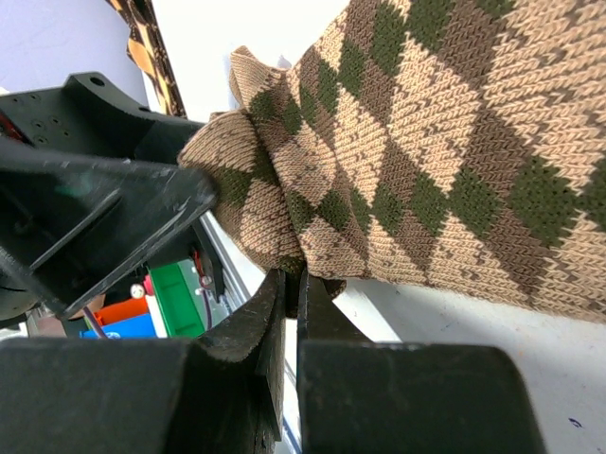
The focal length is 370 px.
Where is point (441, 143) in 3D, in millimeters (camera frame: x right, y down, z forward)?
(29, -18, 81)

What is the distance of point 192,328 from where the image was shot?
69.0 centimetres

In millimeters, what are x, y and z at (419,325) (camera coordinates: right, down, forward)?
(35, 32, 119)

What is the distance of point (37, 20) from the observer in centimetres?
50.3

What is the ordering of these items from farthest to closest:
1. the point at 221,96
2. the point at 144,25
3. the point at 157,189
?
the point at 144,25 → the point at 221,96 → the point at 157,189

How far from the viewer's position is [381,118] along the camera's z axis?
9.5 centimetres

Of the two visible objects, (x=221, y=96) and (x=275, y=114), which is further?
(x=221, y=96)

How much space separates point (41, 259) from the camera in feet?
0.479

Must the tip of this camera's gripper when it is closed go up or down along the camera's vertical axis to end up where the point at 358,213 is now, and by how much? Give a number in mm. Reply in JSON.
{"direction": "up", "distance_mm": 22}

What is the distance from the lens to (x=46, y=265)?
150 millimetres

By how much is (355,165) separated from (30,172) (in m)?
0.128

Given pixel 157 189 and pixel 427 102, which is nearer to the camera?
pixel 427 102

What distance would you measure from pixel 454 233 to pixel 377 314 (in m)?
0.066

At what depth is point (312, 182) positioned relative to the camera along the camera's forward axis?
5.05 inches

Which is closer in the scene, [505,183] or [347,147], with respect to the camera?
[505,183]

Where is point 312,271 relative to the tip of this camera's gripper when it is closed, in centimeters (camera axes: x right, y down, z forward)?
(0.6, -0.3, -2.4)

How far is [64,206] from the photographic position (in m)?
0.148

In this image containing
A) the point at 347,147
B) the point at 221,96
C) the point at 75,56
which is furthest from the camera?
the point at 75,56

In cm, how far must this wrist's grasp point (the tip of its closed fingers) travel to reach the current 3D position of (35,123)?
15.3

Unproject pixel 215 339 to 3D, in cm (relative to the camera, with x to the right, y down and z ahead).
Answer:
(-1.9, 2.3, 7.3)

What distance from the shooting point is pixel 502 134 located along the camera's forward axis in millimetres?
69

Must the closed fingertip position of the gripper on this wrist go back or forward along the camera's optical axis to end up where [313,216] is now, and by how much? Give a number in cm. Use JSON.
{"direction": "back", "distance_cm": 2.1}

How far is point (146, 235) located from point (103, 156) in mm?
88

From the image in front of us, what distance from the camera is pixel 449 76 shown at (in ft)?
0.246

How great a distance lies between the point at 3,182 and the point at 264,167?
4.29 inches

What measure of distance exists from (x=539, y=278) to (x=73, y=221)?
16.1cm

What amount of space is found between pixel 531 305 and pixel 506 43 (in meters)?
0.050
